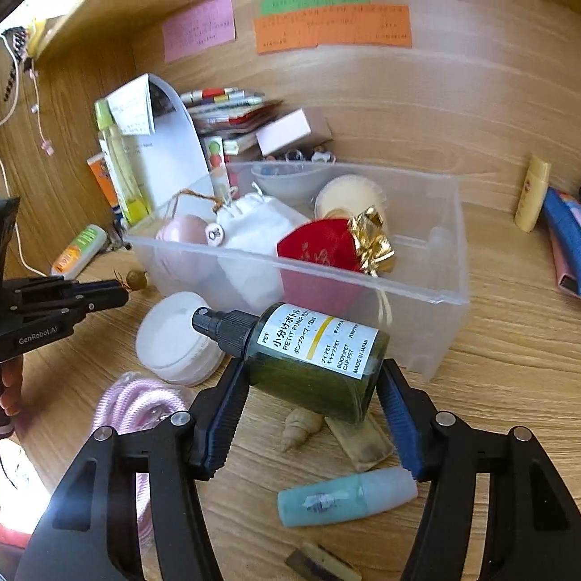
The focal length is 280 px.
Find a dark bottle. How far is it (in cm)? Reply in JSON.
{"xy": [318, 362], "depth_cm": 9.3}
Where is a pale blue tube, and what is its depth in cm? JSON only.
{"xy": [353, 497], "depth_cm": 10.9}
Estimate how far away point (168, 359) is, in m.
0.157
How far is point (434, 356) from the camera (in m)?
0.147
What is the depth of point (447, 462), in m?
0.055
